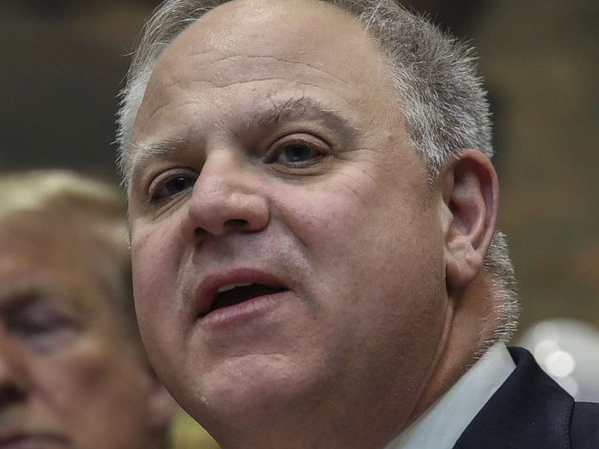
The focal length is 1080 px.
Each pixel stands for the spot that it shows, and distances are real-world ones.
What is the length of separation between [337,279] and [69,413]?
7.74 ft

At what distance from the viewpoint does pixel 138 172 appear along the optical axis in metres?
2.65

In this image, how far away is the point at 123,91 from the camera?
311cm

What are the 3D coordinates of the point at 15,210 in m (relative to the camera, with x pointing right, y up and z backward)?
(-1.25, 0.06, -4.78)

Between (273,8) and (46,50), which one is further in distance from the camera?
(46,50)

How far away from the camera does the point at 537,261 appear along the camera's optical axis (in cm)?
663

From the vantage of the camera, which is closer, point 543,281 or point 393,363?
point 393,363

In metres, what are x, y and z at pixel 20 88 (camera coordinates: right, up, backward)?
(-1.48, 0.73, -5.77)

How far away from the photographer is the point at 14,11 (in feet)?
19.3

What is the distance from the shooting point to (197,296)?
237cm

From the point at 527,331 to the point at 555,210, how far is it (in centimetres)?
81

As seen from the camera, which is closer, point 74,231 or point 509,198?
point 74,231

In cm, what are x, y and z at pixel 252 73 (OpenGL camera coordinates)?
(-11, 35, -249)

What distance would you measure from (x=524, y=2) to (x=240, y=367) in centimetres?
492

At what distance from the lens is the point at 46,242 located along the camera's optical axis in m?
4.58

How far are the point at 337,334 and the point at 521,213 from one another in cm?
453

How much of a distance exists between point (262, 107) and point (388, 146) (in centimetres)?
30

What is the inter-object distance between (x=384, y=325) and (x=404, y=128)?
49 centimetres

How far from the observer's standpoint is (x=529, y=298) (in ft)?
21.3

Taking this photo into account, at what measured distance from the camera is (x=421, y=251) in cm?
242

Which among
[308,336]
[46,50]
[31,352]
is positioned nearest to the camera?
[308,336]

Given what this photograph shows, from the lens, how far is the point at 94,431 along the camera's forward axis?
4.34m

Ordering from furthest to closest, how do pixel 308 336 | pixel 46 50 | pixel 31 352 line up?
pixel 46 50
pixel 31 352
pixel 308 336
